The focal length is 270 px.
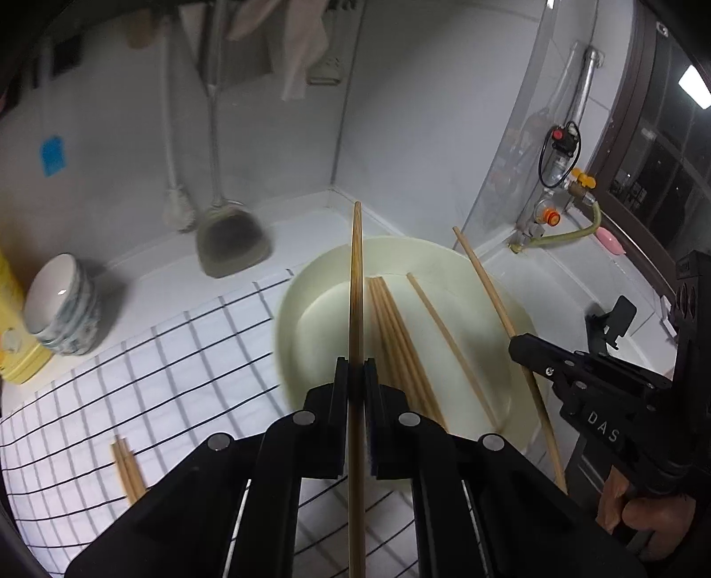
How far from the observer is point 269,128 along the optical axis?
0.324 metres

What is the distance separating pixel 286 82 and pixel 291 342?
0.940ft

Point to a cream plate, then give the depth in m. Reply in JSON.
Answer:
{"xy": [311, 276], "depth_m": 0.286}

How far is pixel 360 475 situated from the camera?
9.3cm

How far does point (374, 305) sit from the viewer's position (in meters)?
0.322

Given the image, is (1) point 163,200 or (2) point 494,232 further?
(2) point 494,232

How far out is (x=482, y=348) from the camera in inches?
12.16

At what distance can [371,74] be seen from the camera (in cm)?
30.4

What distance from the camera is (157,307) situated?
295 millimetres

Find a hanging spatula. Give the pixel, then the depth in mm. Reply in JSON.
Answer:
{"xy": [233, 242], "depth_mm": 318}

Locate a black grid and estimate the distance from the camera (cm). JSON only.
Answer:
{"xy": [156, 365], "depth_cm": 23.8}

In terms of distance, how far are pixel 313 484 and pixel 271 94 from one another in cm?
45.9

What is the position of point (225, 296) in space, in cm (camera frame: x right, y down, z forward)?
(-15.4, -0.1, 30.0)

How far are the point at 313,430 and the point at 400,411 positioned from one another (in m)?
0.028

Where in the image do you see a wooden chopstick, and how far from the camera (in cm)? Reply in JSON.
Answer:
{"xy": [357, 285], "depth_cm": 17.1}

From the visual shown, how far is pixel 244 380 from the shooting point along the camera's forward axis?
0.259m

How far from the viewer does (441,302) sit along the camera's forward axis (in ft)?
1.140

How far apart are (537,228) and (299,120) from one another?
47.2 centimetres

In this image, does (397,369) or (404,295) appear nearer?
(397,369)

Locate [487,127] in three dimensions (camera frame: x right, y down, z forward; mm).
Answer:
(147, -188, 233)

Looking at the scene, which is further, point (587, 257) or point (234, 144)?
point (587, 257)
